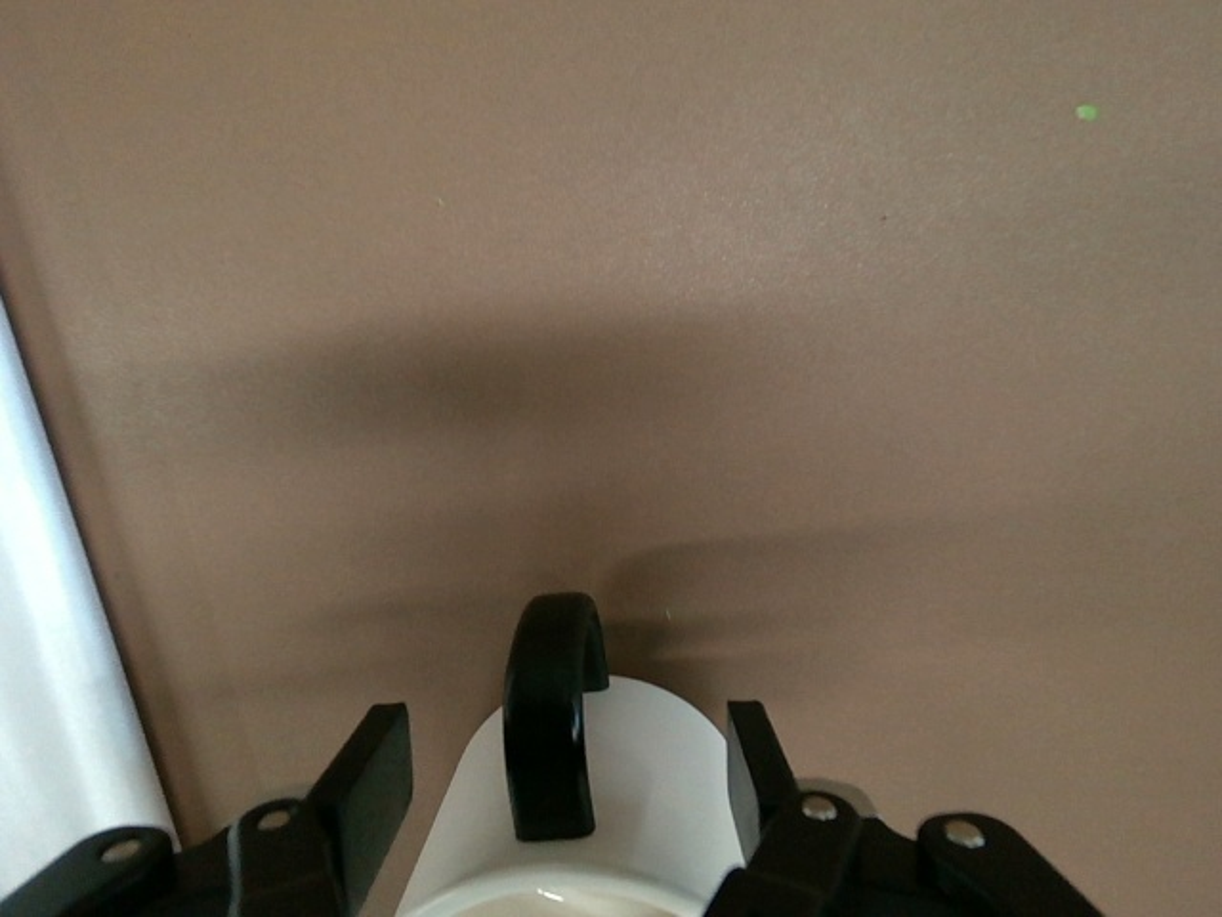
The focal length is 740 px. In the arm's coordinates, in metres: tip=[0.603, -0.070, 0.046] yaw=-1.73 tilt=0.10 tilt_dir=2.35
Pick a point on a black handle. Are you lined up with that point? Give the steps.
Black handle: pixel (554, 715)
Spot straight below the gripper: (567, 730)
Error right in the image ≈ 0.000 m
Error up in the image ≈ 0.012 m
Image right, in the arm's axes = (cos(yaw), sin(yaw)) = (cos(-1.73), sin(-1.73)) = (-0.159, -0.987)
Image up, in the arm's axes = (-sin(yaw), cos(yaw)) = (0.987, -0.159)
Move = error right × image right + error up × image up = 0.000 × (-0.159, -0.987) + 0.012 × (0.987, -0.159) = (0.012, -0.002) m
Goal = tip + move = (0.603, -0.070) + (0.012, -0.002) = (0.615, -0.072) m
Length of the move = √(0.012² + (-0.002)²) = 0.012 m
Lined up (within 0.02 m)? 0.012 < 0.02, so yes
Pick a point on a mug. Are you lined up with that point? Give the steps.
Mug: pixel (648, 803)
Spot straight below the gripper: (567, 730)
Error right in the image ≈ 0.018 m
Error up in the image ≈ -0.020 m
Image right, in the arm's axes = (cos(yaw), sin(yaw)) = (cos(-1.73), sin(-1.73)) = (-0.159, -0.987)
Image up, in the arm's axes = (-sin(yaw), cos(yaw)) = (0.987, -0.159)
Move = error right × image right + error up × image up = 0.018 × (-0.159, -0.987) + (-0.020) × (0.987, -0.159) = (-0.023, -0.015) m
Goal = tip + move = (0.603, -0.070) + (-0.023, -0.015) = (0.580, -0.085) m
Length of the move = √((-0.023)² + (-0.015)²) = 0.027 m
Lined up (within 0.02 m)? 0.027 ≥ 0.02, so no
